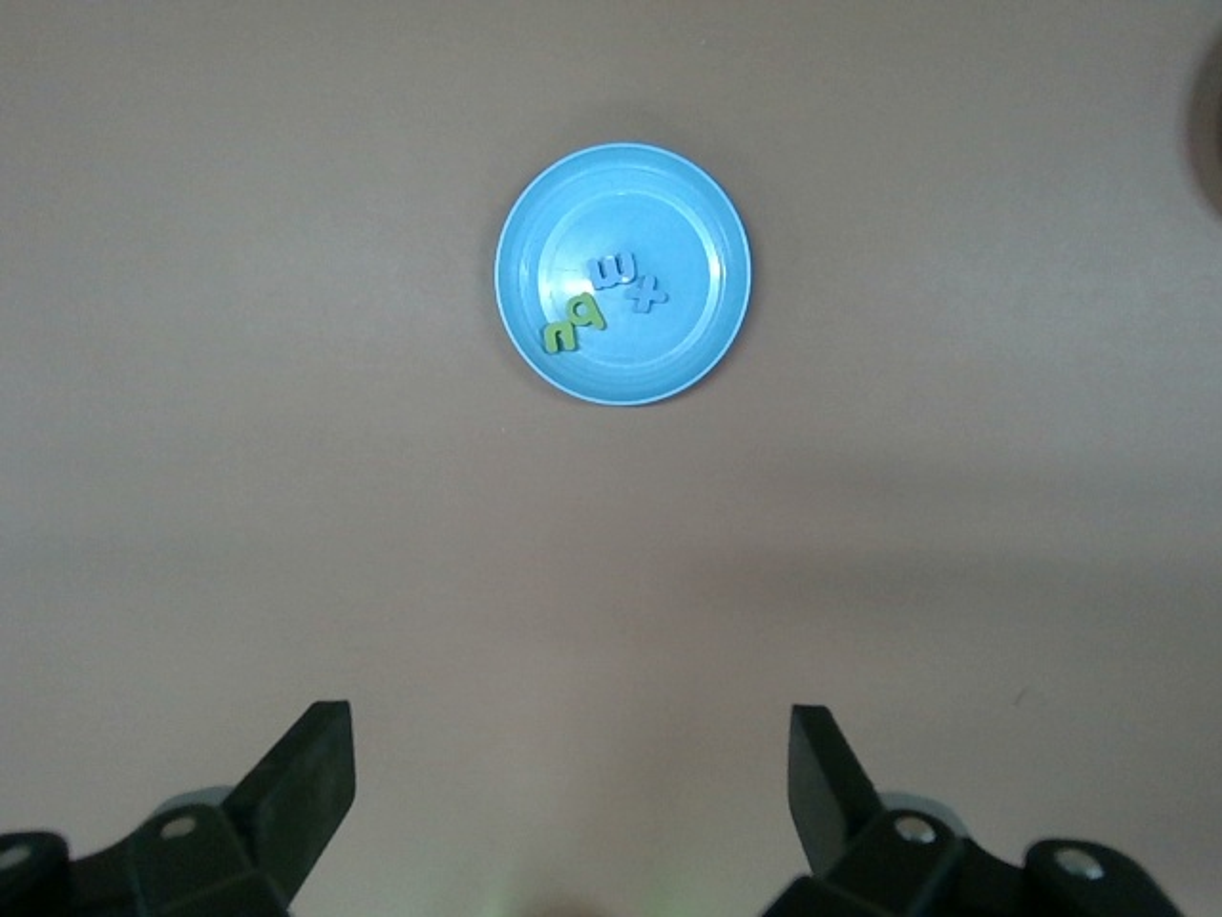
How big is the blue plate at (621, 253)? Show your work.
Physical size ~ 19.9 cm
Edge pixels: (622, 144), (622, 404)
Apparent size = 404 - 144 = 260 px
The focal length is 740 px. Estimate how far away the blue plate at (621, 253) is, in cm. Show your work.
Distance = focal length * physical size / apparent size = 740 * 19.9 / 260 = 56.6 cm
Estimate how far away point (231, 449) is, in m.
0.63
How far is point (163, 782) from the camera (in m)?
0.68
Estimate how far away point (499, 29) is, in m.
0.57
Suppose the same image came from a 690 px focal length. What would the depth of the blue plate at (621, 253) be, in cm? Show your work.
Distance = focal length * physical size / apparent size = 690 * 19.9 / 260 = 52.8 cm
